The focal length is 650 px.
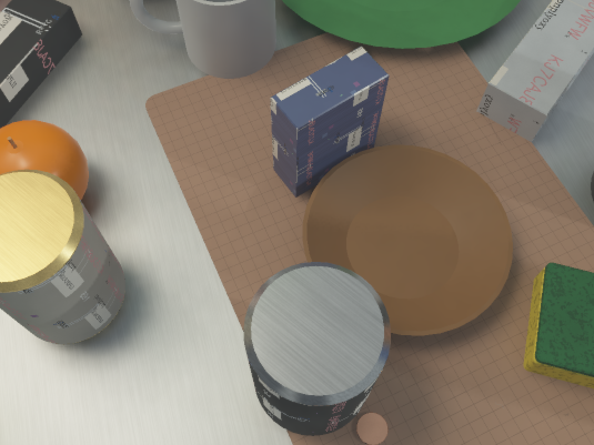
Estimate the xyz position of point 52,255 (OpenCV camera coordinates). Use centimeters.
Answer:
(-12.9, 1.8, 34.2)

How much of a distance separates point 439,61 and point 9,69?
1.112 feet

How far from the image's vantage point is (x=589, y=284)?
0.421m

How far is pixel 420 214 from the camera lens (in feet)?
1.541

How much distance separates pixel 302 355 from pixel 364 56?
8.12 inches

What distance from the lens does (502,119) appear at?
50.2 cm

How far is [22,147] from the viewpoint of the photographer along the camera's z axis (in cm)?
42.0

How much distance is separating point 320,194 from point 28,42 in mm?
259

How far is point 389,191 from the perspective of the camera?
0.476m

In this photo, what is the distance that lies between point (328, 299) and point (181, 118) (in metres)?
0.241

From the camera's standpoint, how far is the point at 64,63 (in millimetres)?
535

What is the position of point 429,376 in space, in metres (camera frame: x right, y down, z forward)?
(0.085, 0.100, 0.423)

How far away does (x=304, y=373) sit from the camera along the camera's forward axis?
314 millimetres

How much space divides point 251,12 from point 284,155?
0.111 metres

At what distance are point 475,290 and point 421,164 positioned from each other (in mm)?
99

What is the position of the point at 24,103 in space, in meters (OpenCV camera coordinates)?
(-0.218, -0.095, 0.517)

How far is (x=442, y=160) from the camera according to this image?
0.468 metres

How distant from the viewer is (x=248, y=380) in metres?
0.424
